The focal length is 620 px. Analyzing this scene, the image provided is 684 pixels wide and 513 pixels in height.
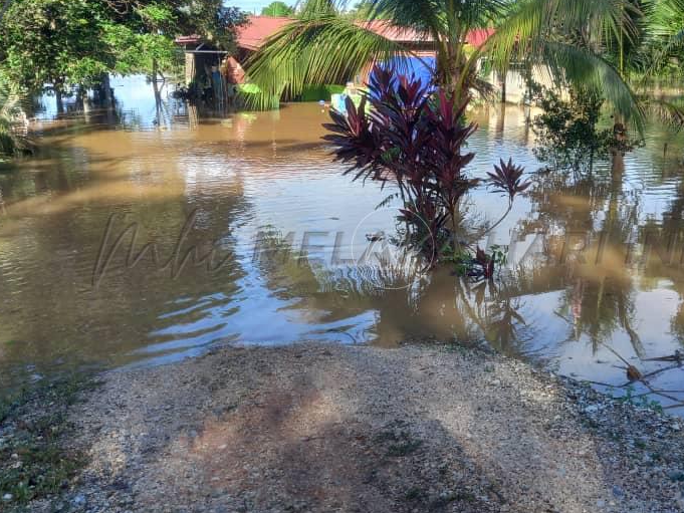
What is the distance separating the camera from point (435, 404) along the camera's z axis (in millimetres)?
4226

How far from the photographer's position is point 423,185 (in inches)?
267

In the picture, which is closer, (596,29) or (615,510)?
(615,510)

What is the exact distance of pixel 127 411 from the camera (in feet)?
14.2

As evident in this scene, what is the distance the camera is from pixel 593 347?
538cm

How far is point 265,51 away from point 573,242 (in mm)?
4768

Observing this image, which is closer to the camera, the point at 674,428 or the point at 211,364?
the point at 674,428

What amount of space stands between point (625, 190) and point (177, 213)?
8.04m

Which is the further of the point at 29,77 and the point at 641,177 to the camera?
the point at 29,77

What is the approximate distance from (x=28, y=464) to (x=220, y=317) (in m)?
2.69

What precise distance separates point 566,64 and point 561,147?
4915 mm

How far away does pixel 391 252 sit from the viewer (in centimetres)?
817

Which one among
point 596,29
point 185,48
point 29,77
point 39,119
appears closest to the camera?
point 596,29

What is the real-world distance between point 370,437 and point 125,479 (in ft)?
4.51

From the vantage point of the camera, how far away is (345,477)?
3446mm

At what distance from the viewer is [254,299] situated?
6.71 meters

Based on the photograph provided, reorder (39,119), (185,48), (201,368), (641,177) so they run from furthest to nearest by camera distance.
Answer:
(185,48)
(39,119)
(641,177)
(201,368)

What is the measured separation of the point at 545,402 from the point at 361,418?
4.20ft

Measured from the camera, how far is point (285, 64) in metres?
7.09

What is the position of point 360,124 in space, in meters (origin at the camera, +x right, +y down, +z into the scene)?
(0.20, -1.39, 6.48)

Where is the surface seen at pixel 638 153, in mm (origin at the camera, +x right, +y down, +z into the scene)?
(7597, -2648, 15268)

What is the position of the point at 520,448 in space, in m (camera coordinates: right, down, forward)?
(1.05, 1.12, 3.65)

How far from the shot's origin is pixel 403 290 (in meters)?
6.90
